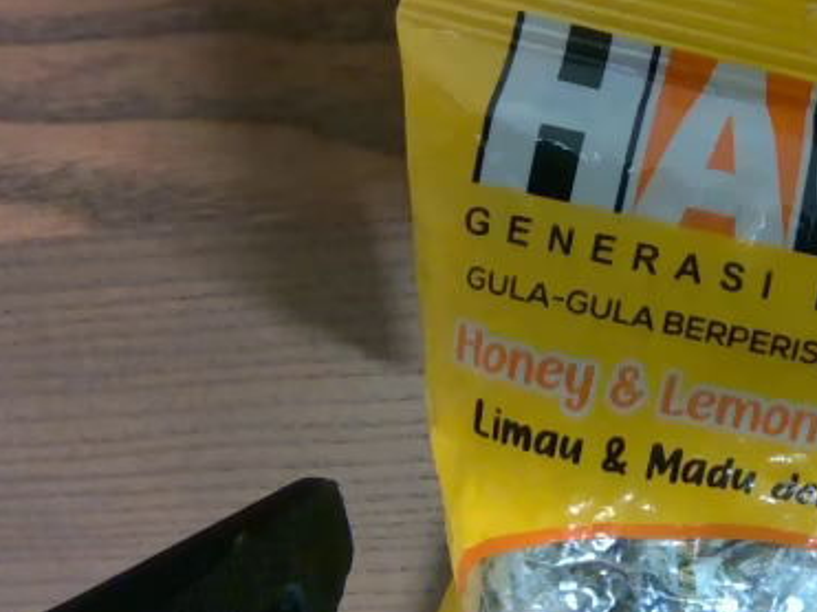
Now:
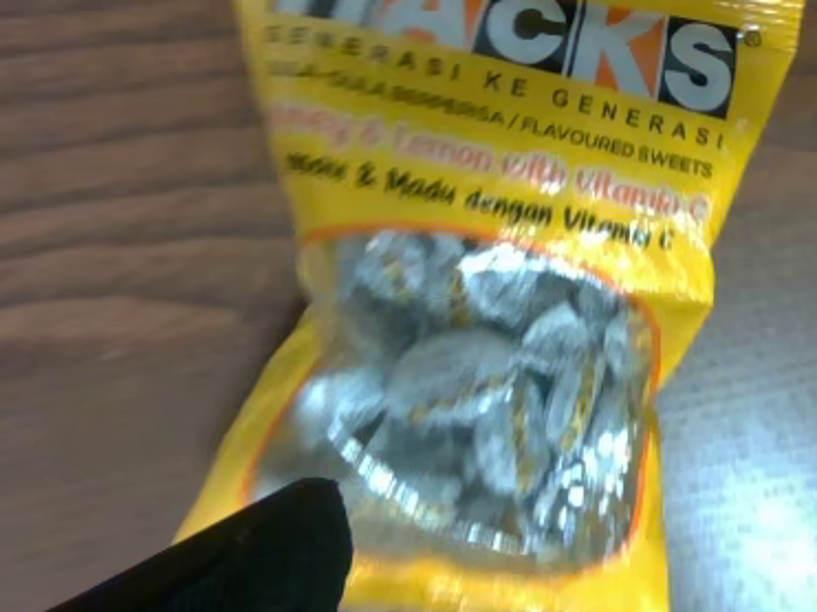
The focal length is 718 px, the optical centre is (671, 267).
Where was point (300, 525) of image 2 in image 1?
on the gripper
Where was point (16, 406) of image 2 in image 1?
[129, 274]
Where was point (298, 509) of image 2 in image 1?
on the gripper
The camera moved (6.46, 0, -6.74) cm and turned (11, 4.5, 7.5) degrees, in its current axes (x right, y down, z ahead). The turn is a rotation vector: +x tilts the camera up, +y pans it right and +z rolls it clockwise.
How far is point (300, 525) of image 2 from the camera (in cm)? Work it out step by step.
In image 1: it moves with the camera, so can't triangulate
Estimated depth ≈ 8.5 cm
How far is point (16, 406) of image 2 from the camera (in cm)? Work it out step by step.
In image 1: (129, 274)
Lens distortion: too large to triangulate
Estimated depth ≈ 16.7 cm
